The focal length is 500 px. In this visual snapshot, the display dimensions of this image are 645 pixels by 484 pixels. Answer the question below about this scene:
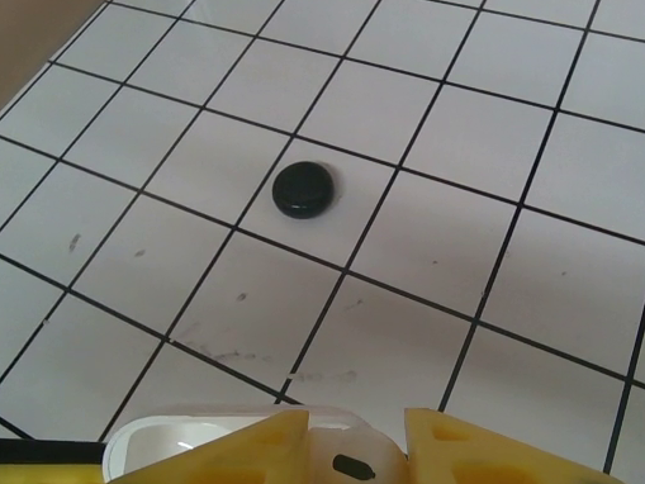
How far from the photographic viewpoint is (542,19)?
45.7cm

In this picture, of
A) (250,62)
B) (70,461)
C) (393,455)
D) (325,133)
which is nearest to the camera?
(393,455)

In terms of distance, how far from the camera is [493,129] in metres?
0.407

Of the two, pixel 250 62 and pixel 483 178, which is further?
pixel 250 62

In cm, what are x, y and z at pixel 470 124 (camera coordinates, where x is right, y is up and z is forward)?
(12.4, 9.8, 41.4)

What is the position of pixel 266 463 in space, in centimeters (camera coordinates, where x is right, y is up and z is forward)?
(-0.8, -3.1, 7.1)

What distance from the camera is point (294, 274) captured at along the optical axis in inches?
14.84

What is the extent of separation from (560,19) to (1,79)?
595 millimetres

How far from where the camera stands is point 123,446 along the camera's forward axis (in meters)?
0.106

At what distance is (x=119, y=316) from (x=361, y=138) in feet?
0.788

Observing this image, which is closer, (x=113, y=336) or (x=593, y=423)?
(x=593, y=423)

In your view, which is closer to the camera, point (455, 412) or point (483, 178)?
point (455, 412)

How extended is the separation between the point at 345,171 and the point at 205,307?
15.4cm

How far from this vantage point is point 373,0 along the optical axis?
51.0cm

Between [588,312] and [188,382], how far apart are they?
0.277 metres

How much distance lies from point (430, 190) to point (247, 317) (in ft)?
0.558

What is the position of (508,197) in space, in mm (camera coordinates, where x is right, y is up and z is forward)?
(142, 34, 375)

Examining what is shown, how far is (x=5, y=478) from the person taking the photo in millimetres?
117

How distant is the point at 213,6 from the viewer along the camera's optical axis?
548 mm

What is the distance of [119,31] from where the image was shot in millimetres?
556

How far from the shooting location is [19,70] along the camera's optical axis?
0.556 meters

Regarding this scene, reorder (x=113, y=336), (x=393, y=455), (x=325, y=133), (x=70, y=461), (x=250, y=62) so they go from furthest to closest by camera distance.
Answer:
(x=250, y=62), (x=325, y=133), (x=113, y=336), (x=70, y=461), (x=393, y=455)

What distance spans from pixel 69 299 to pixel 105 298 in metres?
0.032
